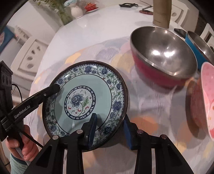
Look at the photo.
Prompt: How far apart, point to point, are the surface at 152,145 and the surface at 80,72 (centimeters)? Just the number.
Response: 17.6

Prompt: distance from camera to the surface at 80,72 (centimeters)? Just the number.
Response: 16.6

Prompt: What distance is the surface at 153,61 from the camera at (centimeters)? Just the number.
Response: 14.2

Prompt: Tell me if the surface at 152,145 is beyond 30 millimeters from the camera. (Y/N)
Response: Y

